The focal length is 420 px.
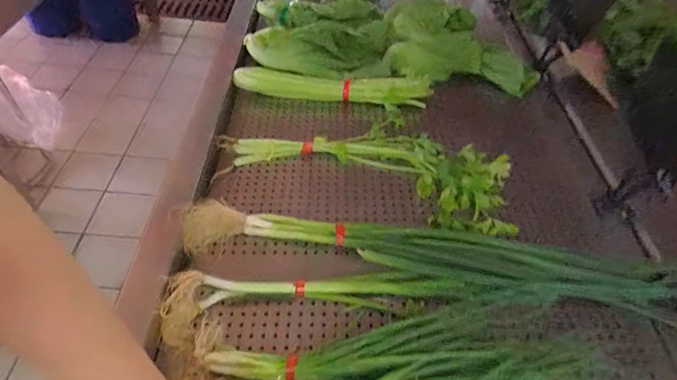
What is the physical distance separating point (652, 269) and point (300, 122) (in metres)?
0.620

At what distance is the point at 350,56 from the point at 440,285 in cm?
52.4

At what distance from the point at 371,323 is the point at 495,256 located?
199mm

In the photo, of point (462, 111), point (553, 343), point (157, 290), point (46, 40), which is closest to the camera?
point (553, 343)

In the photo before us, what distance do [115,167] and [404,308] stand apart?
1.268 m

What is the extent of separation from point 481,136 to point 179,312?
628mm

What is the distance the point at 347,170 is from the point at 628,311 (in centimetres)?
44.6

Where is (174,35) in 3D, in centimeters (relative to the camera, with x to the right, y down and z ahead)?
(-74.7, -70.7, 191.6)

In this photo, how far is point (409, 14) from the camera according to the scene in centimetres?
97.5

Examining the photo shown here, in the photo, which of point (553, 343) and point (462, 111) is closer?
point (553, 343)

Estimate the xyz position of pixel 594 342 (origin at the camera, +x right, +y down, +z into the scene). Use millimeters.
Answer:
(310, 185, 509)

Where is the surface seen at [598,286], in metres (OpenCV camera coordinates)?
(0.350, 0.130, 0.566)

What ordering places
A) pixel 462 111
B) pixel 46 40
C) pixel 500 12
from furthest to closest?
pixel 46 40
pixel 500 12
pixel 462 111

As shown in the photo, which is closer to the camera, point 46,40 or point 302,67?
point 302,67

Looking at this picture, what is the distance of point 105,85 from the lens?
185.4cm

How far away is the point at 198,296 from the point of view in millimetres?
567

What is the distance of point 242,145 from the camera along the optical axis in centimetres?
74.6

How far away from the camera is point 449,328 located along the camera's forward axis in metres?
0.509

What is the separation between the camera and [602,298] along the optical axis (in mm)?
557

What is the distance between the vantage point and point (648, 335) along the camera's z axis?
20.75 inches

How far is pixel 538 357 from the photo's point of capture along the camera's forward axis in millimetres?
485

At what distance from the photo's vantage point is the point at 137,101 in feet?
6.152

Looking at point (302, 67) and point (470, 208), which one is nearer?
point (470, 208)
